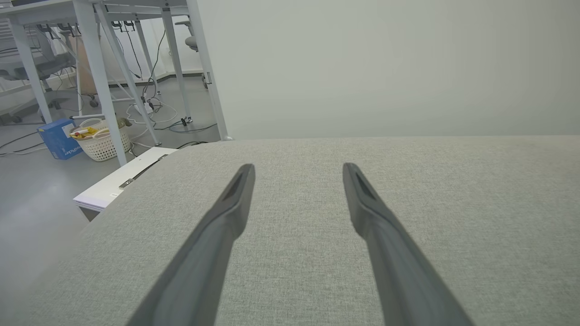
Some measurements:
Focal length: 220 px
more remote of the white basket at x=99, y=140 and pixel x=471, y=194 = The white basket at x=99, y=140.
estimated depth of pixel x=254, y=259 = 22.5 cm.
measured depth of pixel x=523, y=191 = 26.8 cm.
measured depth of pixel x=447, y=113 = 61.0 cm.
